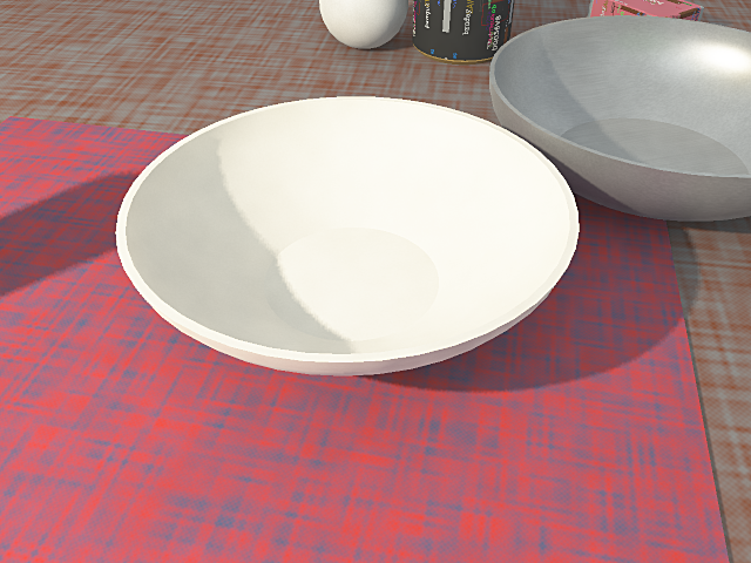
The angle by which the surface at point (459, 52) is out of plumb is 0°.
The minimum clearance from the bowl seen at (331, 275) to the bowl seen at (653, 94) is 6 mm.
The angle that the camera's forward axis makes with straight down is 49°.
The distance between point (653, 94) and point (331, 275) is 257 mm.
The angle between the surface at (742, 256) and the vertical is 90°.
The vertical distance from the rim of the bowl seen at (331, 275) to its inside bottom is 45 mm.
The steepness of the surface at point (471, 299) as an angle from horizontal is 32°.
